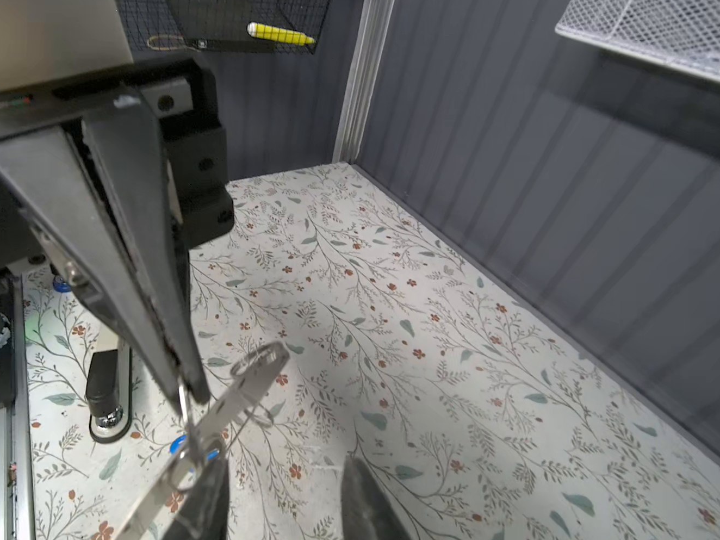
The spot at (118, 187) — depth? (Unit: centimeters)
Depth: 8.9 centimeters.

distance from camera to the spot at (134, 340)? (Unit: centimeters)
8.3 centimeters.

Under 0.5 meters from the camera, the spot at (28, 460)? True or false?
true

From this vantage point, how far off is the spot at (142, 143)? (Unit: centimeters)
9.6 centimeters from the camera.

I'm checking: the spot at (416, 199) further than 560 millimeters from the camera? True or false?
true

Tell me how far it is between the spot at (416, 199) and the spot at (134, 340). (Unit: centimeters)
Estimated: 81.5 centimeters.

